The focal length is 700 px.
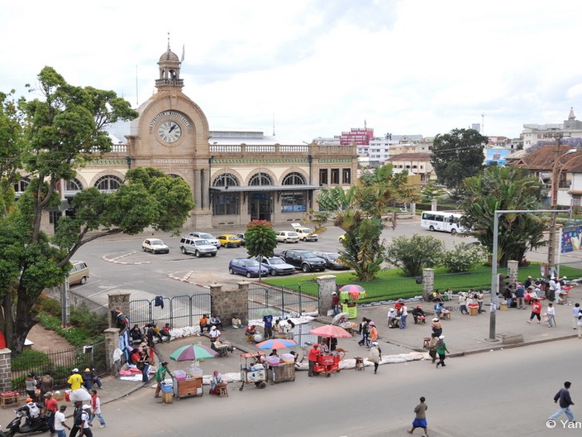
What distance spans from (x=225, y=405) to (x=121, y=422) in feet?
10.1

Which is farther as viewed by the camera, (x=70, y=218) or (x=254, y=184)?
(x=254, y=184)

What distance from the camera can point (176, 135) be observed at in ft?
206

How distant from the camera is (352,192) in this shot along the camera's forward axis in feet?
123

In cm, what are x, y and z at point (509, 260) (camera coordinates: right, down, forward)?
(1285, 246, 4157)

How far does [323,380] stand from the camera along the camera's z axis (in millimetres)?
22976

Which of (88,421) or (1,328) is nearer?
(88,421)

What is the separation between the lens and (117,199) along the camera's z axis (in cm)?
2460

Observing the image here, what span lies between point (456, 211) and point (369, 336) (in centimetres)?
4827

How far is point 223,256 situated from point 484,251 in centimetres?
1743

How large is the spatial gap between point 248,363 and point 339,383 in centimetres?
348

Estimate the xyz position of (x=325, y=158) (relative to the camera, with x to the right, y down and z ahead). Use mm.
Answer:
(3515, -6162, 71787)

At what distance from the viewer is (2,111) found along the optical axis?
3060 cm

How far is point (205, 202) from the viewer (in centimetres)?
6428

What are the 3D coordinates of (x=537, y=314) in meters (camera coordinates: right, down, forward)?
(10.85, 4.24, 31.15)

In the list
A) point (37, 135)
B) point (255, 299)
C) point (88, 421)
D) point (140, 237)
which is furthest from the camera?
point (140, 237)

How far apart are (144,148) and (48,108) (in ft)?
124

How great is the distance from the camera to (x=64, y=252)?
2482 cm

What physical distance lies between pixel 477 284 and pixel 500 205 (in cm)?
542

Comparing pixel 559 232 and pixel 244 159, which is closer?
pixel 559 232

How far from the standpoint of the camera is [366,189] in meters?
37.2

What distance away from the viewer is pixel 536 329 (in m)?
30.0

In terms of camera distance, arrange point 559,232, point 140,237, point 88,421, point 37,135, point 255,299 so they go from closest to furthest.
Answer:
point 88,421 → point 37,135 → point 255,299 → point 559,232 → point 140,237
